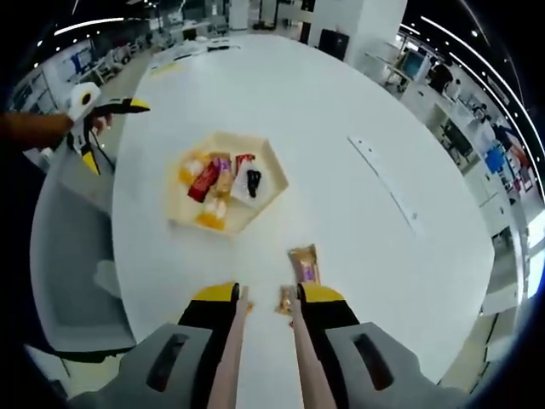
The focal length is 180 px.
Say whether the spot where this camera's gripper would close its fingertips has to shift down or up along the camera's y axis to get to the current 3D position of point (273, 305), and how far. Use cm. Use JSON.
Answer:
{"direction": "down", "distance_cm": 8.7}

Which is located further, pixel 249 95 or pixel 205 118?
pixel 249 95

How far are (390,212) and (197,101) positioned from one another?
0.588 metres

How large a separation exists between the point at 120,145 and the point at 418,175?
85.5 centimetres

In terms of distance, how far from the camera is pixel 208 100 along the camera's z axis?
0.451 meters

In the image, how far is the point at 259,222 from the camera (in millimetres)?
290

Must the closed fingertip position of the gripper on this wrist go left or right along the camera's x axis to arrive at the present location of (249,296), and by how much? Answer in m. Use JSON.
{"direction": "left", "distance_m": 0.040}

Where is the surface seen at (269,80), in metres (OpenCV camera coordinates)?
(-0.001, -0.454, 0.540)

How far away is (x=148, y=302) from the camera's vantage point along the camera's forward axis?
208 millimetres

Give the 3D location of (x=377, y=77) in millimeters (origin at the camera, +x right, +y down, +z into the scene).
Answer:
(1693, -2028, 1914)

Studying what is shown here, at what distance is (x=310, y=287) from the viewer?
98mm

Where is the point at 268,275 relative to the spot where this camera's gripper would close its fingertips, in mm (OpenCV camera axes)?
(-13, 47, 125)

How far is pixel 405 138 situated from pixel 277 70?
1.881ft

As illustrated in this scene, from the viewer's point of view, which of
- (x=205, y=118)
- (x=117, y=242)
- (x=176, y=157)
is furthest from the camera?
(x=205, y=118)

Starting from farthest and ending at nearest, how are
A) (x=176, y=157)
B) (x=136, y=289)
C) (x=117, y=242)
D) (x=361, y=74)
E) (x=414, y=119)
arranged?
(x=361, y=74) > (x=414, y=119) > (x=176, y=157) > (x=117, y=242) > (x=136, y=289)

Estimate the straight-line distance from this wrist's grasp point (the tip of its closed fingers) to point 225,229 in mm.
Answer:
160

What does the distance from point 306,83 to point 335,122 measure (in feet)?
0.825

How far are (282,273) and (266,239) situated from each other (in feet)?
0.195

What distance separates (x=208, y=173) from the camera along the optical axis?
0.303m

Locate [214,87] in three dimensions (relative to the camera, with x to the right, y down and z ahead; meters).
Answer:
(-0.189, -0.403, 0.496)

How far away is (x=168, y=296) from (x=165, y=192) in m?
0.187

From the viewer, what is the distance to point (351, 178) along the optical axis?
35.1cm

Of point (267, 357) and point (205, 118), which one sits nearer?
point (267, 357)

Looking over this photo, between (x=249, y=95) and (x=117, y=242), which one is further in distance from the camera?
(x=249, y=95)

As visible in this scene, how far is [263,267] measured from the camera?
25.7 centimetres

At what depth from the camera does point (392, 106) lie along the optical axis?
58.9 cm

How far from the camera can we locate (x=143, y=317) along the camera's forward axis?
19.5cm
